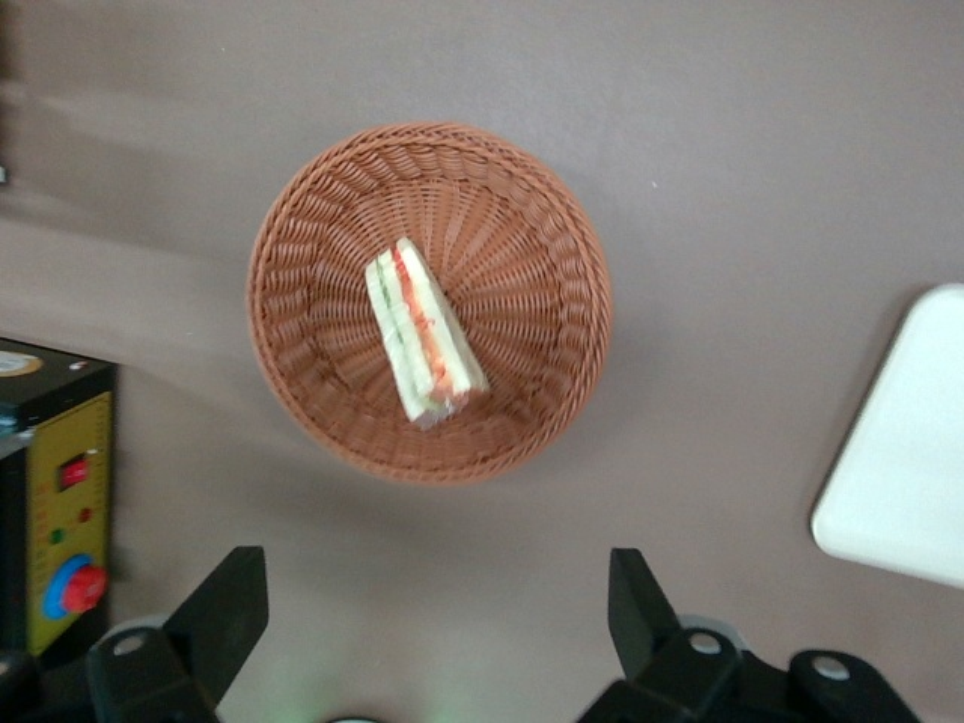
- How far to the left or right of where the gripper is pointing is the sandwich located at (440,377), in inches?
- 0.7 inches left
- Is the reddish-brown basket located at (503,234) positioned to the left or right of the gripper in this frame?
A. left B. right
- B.
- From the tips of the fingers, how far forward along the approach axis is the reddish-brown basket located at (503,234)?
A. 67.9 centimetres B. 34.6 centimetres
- B.
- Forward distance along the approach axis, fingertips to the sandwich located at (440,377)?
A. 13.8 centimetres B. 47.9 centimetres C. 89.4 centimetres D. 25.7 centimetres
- D.
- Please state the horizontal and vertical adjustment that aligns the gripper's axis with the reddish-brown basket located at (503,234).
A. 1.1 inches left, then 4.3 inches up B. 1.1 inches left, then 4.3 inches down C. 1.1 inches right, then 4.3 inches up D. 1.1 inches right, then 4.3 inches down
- C.
